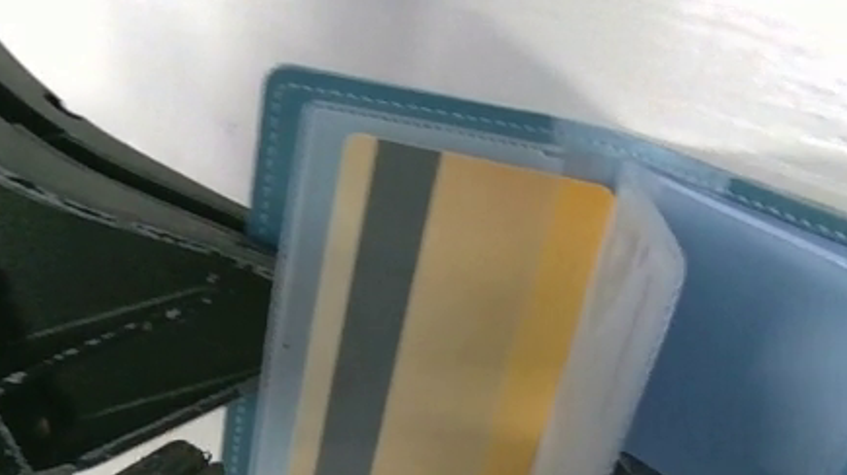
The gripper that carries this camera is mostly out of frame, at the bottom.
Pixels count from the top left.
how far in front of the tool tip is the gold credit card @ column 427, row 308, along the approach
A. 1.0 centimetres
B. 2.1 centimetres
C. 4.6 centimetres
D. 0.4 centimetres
B. 2.1 centimetres

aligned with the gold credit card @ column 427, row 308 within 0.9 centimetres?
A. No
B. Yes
A. No

